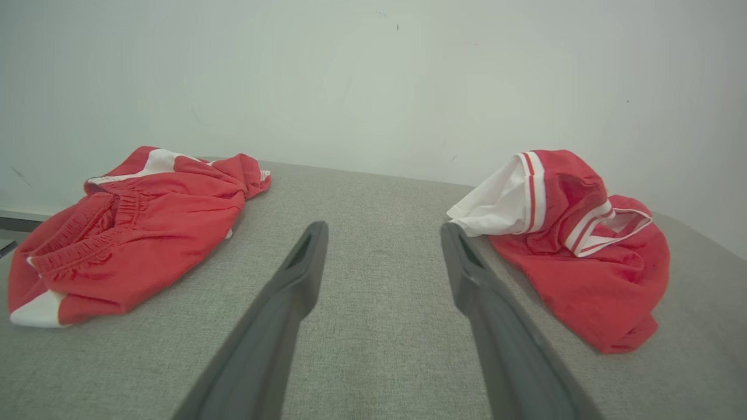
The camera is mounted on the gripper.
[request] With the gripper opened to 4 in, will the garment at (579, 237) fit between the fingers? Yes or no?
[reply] No
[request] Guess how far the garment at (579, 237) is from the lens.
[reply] I'd say 27.0 cm.
